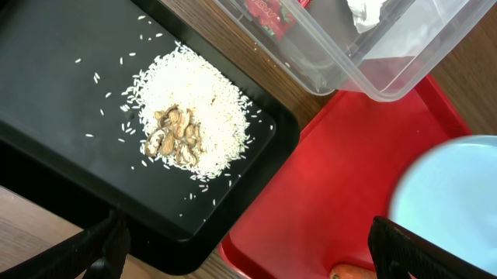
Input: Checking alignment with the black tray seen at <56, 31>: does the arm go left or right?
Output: Left
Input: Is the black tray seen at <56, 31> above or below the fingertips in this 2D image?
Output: Above
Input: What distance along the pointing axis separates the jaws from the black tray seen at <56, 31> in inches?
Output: 6.2 inches
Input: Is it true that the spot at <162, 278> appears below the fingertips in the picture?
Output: Yes
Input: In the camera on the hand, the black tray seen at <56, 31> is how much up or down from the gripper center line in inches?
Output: 2.4 inches up
